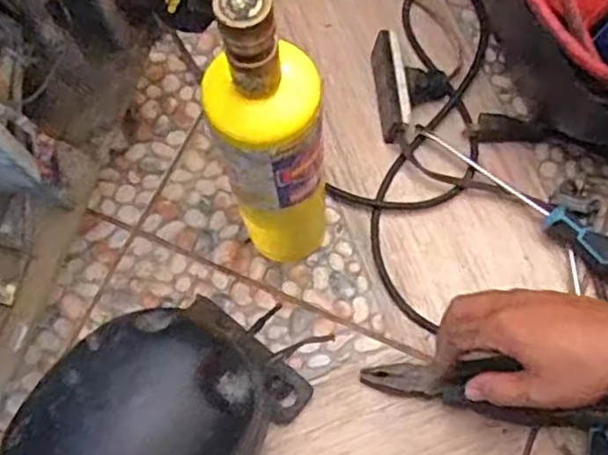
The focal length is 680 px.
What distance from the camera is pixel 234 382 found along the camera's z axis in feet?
1.497

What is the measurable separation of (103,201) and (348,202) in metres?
0.238

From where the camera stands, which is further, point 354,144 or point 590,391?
point 354,144

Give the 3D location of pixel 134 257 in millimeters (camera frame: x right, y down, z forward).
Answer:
(-160, 28, 641)

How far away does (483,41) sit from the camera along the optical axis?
69.9 cm

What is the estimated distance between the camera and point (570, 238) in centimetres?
60.4

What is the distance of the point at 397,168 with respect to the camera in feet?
2.131

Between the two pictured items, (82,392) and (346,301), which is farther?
(346,301)

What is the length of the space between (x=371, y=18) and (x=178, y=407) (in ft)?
1.497

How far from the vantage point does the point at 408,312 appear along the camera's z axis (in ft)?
1.987

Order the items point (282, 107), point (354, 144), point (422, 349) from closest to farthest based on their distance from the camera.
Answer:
point (282, 107) < point (422, 349) < point (354, 144)

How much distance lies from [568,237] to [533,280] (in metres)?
0.049

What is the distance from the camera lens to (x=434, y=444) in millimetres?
569

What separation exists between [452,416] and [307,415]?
124 mm

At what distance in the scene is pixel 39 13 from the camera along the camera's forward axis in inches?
17.51

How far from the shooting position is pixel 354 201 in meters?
0.635

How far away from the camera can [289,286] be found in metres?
0.622

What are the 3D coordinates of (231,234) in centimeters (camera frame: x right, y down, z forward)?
(-6.9, 0.7, 64.7)

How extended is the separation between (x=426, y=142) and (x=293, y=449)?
1.021 ft

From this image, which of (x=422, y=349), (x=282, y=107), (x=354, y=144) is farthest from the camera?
(x=354, y=144)

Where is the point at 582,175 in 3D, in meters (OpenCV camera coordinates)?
(0.266, -0.049, 0.642)

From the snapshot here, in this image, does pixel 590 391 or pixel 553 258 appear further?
pixel 553 258

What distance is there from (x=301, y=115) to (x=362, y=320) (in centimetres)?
25.7
